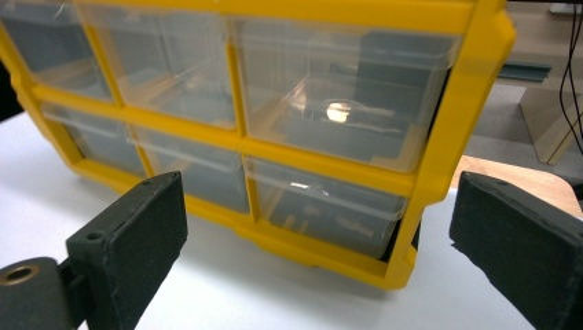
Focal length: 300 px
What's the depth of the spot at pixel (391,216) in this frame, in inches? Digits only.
7
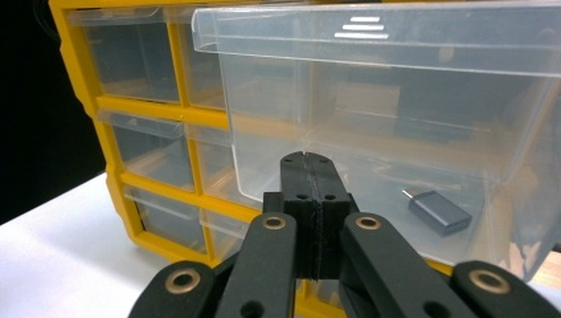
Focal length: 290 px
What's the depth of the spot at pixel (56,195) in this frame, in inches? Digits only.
51
